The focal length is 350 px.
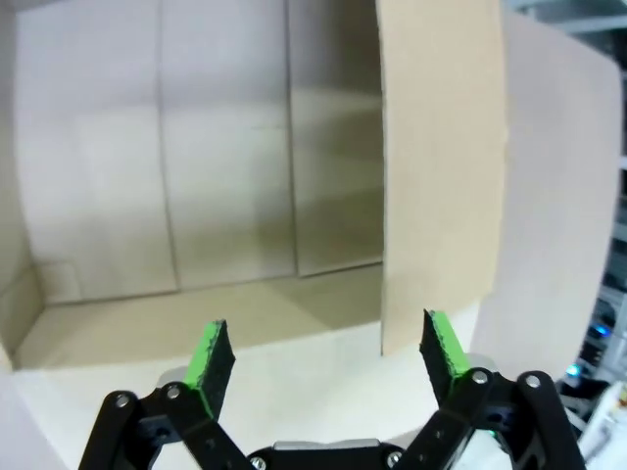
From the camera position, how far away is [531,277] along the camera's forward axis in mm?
407

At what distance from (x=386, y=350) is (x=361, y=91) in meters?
0.198

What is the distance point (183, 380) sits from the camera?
4.11 inches

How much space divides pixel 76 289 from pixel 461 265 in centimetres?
27.8

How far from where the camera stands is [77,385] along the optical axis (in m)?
0.161

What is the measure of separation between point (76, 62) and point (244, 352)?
9.16 inches

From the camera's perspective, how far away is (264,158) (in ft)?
0.849

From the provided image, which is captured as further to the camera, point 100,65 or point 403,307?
point 100,65

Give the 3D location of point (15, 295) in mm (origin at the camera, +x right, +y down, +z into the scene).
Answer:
(-213, 38, 188)

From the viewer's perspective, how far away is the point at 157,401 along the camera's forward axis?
9.4 cm

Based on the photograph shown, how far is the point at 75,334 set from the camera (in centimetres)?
20.0

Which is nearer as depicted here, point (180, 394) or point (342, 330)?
point (180, 394)

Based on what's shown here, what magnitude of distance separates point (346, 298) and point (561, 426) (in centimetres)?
18.5

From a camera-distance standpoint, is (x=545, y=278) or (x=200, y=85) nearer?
(x=200, y=85)

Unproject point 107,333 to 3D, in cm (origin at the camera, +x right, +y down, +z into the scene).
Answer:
(-13.7, 6.1, 20.4)

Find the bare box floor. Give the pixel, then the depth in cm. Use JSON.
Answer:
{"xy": [226, 216], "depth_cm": 26.2}

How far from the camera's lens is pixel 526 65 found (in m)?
0.319

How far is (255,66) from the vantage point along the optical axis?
0.777 ft
